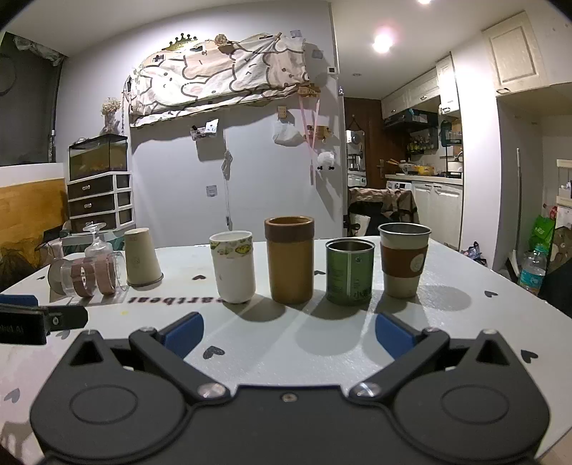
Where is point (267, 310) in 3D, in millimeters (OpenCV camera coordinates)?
(-35, 88, 373)

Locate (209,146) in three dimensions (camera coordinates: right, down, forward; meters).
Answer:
(-0.410, -0.510, 1.215)

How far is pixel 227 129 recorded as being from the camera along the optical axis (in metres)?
1.20

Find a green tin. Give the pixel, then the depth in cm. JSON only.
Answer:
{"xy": [349, 271], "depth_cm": 35.9}

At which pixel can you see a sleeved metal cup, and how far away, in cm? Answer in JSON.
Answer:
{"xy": [403, 259], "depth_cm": 35.6}

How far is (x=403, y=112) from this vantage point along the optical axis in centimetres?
253.6

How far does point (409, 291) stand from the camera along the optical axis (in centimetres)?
37.4

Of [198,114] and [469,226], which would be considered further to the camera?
[469,226]

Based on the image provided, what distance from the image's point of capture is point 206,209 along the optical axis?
1.30 meters

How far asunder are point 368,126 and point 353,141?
0.31 metres

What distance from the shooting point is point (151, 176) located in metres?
1.24

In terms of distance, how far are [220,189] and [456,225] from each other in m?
1.76

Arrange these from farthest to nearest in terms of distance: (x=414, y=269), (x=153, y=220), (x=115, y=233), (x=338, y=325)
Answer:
1. (x=153, y=220)
2. (x=115, y=233)
3. (x=414, y=269)
4. (x=338, y=325)

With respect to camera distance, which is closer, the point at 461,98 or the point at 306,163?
the point at 306,163

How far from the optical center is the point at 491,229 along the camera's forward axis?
140.3 centimetres

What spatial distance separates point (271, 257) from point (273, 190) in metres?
0.96

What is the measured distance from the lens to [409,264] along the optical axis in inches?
14.02

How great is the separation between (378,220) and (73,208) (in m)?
1.64

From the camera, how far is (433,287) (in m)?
0.40
